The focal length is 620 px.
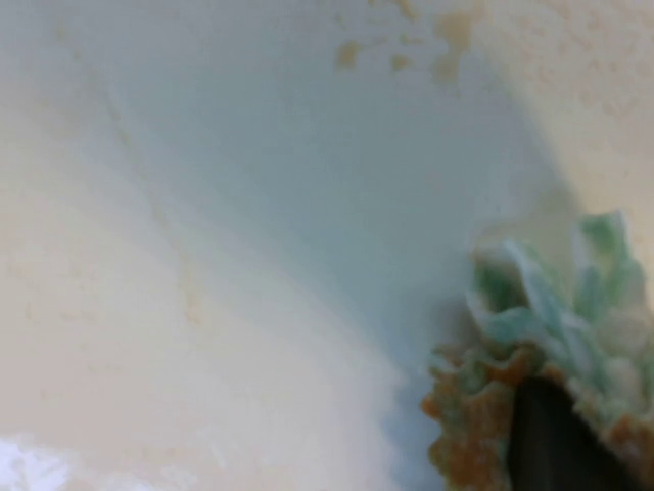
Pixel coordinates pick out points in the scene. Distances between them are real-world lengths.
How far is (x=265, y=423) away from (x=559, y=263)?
0.08 metres

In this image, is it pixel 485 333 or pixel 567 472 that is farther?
pixel 485 333

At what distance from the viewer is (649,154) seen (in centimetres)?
12.8

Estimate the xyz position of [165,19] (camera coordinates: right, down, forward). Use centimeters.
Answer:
(-3.0, -4.6, 12.3)

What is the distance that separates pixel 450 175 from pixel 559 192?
24mm

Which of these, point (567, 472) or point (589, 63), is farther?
point (589, 63)

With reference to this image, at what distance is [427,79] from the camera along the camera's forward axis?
12.8 centimetres

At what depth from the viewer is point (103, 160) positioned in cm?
13.3

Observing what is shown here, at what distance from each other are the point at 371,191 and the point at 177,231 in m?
0.04

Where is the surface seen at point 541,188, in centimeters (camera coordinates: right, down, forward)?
(4.8, -1.4, 13.3)

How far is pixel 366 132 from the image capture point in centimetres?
13.0

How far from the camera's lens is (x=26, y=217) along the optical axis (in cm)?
13.6

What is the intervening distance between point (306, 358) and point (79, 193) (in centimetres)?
6.2

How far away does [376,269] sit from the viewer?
13.9 cm

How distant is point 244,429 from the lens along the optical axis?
14.9 centimetres

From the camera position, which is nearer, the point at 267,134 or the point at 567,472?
the point at 567,472

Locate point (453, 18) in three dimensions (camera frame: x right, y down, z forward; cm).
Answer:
(2.6, -4.6, 12.2)

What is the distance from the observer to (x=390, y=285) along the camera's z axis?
139mm

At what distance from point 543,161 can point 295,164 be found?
0.172 feet

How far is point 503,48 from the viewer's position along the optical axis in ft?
0.41

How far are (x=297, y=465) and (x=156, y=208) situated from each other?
71mm
